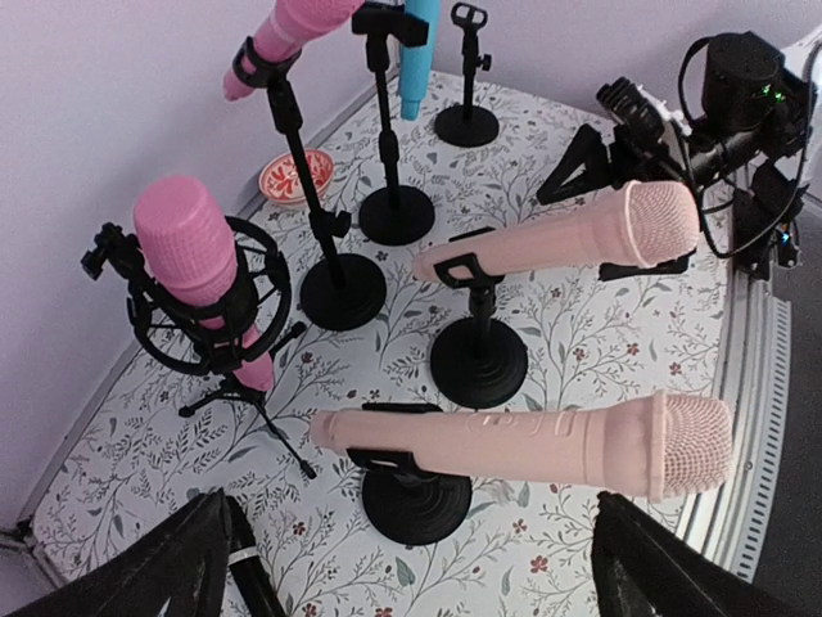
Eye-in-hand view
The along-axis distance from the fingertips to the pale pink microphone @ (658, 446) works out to 4 centimetres.
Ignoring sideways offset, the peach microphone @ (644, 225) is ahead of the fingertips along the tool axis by 14 centimetres.
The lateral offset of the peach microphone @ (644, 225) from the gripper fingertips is 12 centimetres right.
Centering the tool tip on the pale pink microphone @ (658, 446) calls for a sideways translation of 10 centimetres right.
